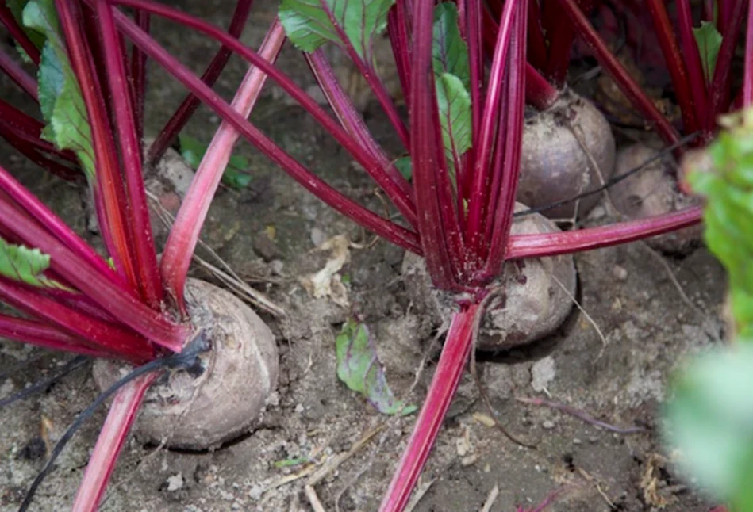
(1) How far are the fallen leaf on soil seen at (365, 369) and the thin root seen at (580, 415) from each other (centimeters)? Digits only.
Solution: 10.0
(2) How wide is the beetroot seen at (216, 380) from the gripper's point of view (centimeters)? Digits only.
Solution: 7.3
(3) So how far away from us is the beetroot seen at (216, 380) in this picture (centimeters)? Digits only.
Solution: 53.5
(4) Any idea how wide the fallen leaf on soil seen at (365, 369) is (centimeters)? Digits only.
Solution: 1.9
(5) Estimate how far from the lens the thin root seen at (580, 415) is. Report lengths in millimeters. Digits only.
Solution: 570
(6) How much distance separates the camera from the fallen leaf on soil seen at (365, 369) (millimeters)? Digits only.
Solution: 573
